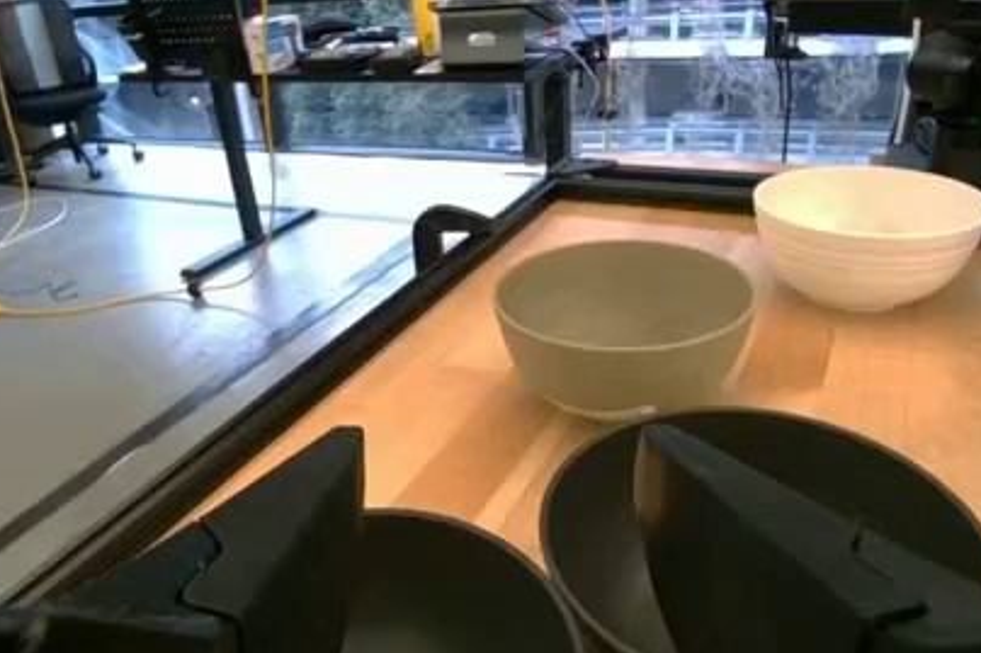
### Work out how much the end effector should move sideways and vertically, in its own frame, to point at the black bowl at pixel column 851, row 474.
16.5 cm right and 11.7 cm down.

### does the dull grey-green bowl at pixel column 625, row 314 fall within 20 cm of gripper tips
No.

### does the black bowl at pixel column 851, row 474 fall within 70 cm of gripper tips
Yes.

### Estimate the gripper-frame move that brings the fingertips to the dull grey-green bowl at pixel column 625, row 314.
11.5 cm right, 11.6 cm down and 39.7 cm forward.

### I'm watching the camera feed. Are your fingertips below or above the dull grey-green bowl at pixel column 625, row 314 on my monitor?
Below.

